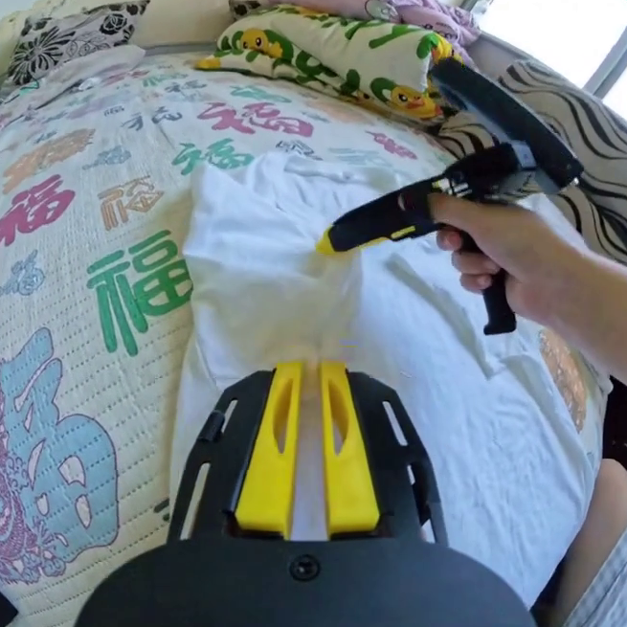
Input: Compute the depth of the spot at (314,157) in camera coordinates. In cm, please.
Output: 35.9 centimeters
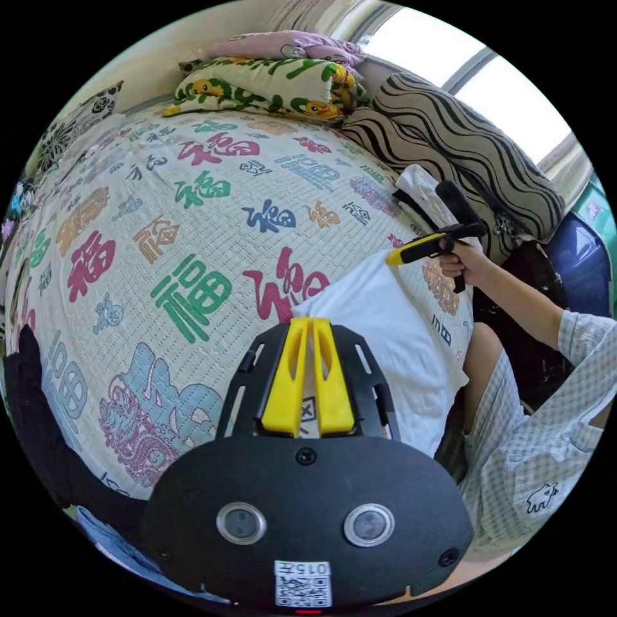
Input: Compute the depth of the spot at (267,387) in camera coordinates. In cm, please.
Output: 7.4 centimeters
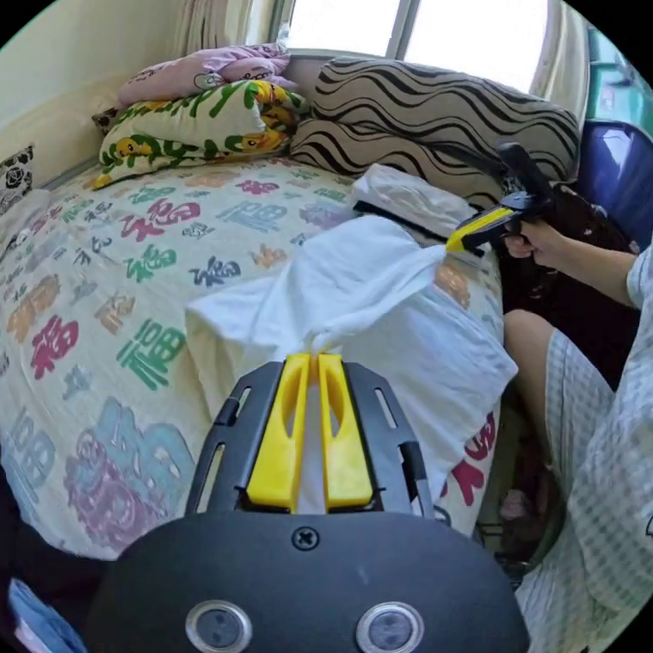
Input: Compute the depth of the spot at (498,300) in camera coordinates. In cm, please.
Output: 50.3 centimeters
